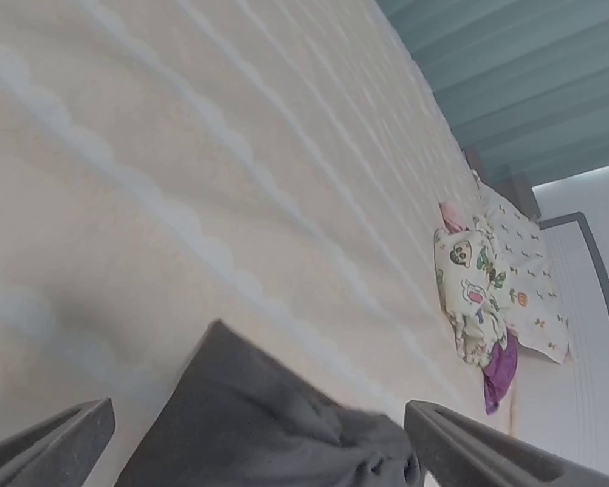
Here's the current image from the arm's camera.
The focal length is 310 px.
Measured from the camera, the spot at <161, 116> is one hundred fifty-nine millimetres away.
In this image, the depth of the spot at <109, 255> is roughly one hundred twenty-one millimetres.
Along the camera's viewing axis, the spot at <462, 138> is one thousand five hundred eighty-one millimetres out.
